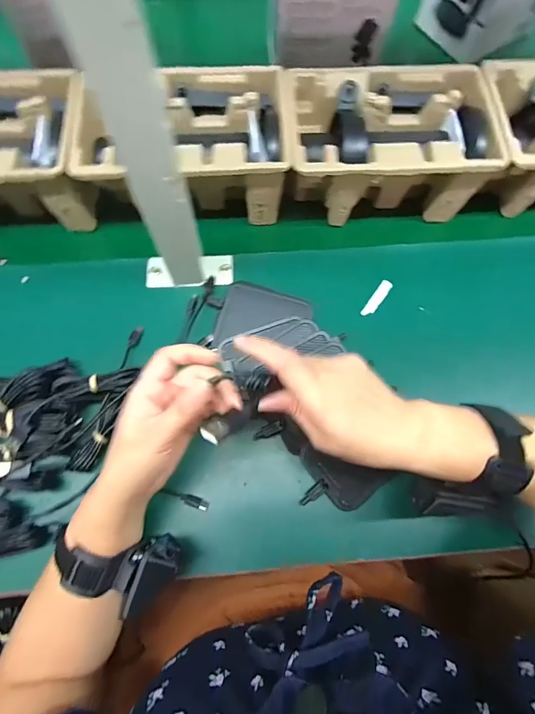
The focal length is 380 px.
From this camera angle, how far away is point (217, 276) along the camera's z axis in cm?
45.4

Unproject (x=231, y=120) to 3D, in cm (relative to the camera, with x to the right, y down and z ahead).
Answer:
(-4.1, -26.4, 42.6)

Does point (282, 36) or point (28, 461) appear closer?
point (28, 461)

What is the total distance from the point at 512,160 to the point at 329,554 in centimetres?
47.1

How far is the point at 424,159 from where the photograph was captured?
39.4 cm

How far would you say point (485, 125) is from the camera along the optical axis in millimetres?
412

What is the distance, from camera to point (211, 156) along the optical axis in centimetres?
39.3

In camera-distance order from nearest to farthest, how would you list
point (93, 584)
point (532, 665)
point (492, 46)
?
point (532, 665)
point (93, 584)
point (492, 46)

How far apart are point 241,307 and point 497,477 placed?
29.2cm

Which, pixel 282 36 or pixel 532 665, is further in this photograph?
pixel 282 36

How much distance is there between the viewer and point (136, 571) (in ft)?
1.01

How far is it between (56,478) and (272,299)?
0.29m

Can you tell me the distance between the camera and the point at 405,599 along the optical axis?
0.38m

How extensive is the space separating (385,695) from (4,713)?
11.23 inches

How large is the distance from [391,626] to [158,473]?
0.662 feet

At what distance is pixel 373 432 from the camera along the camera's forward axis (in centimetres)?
26.4

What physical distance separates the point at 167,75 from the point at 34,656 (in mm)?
563

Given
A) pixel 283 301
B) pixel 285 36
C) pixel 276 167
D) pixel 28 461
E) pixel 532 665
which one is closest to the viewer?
pixel 532 665

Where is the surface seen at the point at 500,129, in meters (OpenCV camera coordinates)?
(0.249, -0.243, 0.407)

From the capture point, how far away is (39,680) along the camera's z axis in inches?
11.87

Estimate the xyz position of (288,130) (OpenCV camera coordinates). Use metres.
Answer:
(0.023, -0.242, 0.409)

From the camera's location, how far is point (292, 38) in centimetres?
48.9
